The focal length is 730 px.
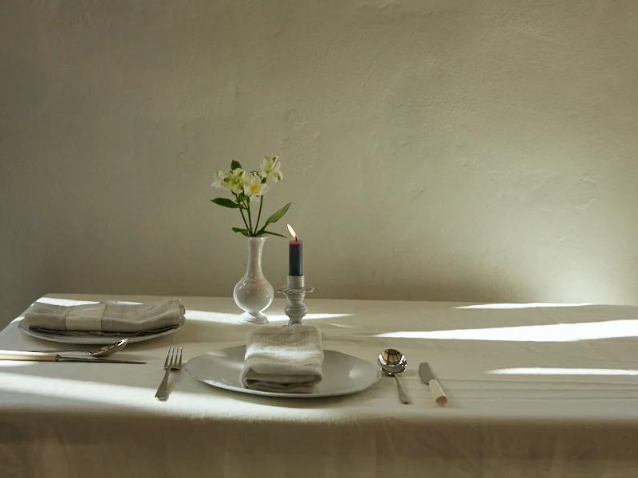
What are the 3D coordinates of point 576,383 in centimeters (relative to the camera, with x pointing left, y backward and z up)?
(-44, -125, -25)

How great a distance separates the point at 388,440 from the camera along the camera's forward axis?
3.56ft

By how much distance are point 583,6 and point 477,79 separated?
329mm

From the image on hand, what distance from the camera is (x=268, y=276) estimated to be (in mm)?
2000

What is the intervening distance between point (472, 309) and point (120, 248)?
3.14 ft

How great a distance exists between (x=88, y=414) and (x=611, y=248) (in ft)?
4.85

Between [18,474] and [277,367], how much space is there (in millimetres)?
419

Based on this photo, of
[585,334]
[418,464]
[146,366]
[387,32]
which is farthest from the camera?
[387,32]

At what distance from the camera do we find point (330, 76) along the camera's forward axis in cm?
193

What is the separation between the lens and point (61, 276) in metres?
2.03

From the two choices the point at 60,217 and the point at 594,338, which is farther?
the point at 60,217

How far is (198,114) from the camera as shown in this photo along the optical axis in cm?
194

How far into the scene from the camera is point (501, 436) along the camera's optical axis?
108cm

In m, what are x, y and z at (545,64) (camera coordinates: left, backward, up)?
(-0.60, -1.93, 0.46)

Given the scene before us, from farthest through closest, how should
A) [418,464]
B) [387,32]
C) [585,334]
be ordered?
[387,32], [585,334], [418,464]

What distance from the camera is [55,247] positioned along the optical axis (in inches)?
79.1

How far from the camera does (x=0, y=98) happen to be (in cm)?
195

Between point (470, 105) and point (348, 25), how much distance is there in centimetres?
39

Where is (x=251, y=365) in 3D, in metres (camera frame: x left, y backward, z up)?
(0.11, -1.17, -0.20)

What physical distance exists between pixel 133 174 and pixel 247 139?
323 mm

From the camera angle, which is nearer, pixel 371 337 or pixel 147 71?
pixel 371 337

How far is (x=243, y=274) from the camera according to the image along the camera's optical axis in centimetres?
201

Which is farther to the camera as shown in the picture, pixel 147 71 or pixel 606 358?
pixel 147 71
